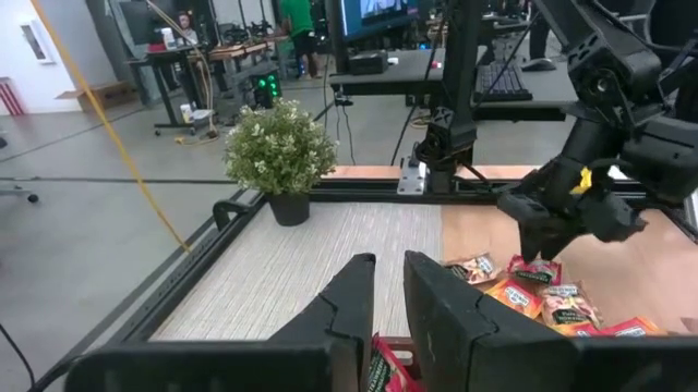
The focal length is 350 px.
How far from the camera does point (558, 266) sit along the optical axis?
482mm

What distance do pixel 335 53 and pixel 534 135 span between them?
2.54 m

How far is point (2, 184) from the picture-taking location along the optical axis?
3415mm

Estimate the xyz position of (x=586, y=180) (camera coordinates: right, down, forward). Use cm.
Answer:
(27.6, -2.3, 41.3)

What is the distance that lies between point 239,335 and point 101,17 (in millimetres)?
6281

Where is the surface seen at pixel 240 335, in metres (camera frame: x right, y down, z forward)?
(-0.140, 0.172, 0.443)

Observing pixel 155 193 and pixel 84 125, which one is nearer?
pixel 155 193

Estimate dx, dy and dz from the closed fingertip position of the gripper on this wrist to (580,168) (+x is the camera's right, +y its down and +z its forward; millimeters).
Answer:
(258, -56, 301)

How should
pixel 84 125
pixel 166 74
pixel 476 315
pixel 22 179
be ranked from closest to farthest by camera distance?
pixel 476 315 < pixel 22 179 < pixel 166 74 < pixel 84 125

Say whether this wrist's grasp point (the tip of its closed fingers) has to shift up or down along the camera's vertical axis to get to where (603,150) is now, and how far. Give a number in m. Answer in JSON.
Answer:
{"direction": "up", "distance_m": 0.075}

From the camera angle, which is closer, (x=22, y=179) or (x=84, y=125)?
(x=22, y=179)

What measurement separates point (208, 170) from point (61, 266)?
54.09 inches

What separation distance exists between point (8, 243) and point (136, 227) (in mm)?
901

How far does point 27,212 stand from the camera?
2893mm

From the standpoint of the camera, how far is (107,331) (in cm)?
165.6

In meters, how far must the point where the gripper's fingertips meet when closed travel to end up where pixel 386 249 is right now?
0.47

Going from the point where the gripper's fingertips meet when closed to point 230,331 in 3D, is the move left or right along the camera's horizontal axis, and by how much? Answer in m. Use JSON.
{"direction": "left", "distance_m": 0.166}

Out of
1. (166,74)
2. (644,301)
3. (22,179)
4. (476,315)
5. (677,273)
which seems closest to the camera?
(476,315)

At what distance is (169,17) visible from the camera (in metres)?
3.70

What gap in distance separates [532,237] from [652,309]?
0.15 meters

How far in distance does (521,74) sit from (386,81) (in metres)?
0.51

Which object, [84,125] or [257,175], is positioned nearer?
[257,175]

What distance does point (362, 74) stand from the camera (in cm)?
117.1

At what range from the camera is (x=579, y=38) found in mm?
385

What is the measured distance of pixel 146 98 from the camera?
5.20 m

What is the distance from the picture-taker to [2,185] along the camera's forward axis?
11.205 feet

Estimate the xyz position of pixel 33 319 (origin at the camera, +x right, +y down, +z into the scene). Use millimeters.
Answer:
(-1627, 615, 1787)
